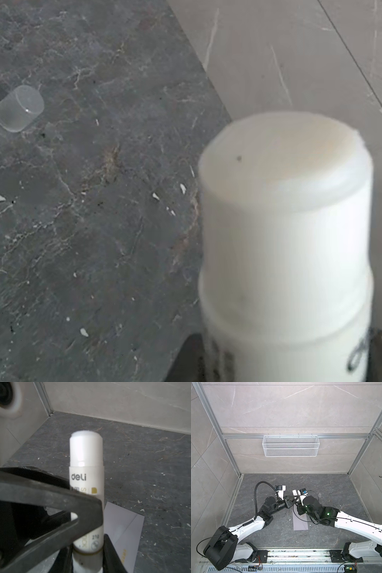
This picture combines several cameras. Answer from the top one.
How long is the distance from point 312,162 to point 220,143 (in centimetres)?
1.3

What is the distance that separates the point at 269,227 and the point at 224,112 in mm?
658

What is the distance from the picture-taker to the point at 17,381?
35.8cm

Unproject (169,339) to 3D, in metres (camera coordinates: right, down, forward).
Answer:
(-0.011, 0.105, 0.460)

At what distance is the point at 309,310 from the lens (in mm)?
68

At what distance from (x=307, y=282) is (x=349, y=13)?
67.7 centimetres

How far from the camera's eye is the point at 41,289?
0.39m

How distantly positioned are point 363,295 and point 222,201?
24 millimetres

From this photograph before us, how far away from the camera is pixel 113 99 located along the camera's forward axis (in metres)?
0.54

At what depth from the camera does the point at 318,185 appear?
0.06 metres

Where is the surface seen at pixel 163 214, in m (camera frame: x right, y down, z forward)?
(-0.021, 0.016, 0.524)

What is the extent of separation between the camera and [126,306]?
0.44 meters

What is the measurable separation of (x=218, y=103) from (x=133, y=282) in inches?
12.77

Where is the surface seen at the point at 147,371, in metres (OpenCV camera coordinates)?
(-0.026, 0.118, 0.432)

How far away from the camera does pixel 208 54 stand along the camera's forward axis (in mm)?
786

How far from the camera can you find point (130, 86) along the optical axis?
0.57 m

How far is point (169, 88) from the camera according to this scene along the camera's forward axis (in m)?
0.64
